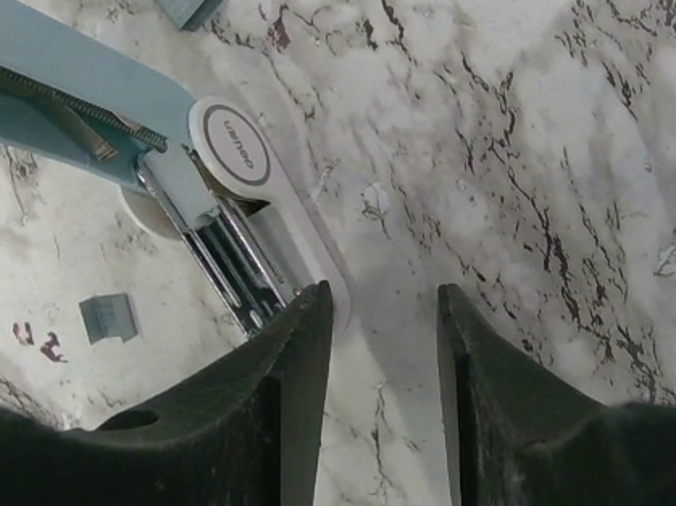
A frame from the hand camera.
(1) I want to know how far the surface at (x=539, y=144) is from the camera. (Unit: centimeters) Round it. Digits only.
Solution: 13
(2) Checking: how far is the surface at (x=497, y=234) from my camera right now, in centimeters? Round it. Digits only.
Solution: 14
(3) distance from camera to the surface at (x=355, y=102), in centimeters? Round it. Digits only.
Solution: 15
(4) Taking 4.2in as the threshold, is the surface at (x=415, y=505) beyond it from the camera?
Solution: yep
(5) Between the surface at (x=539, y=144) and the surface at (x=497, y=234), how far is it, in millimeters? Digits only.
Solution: 23
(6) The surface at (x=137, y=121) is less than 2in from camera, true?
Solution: nope
